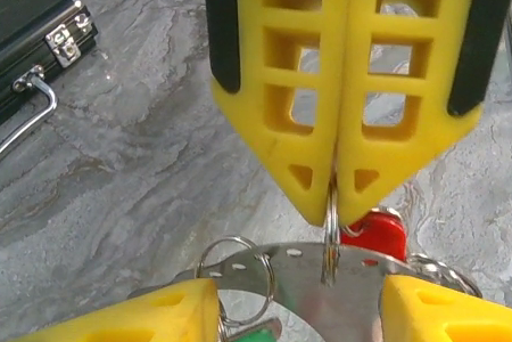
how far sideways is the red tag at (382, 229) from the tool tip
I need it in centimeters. right: 2.1 centimeters
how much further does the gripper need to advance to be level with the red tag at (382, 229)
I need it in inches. 0.7 inches
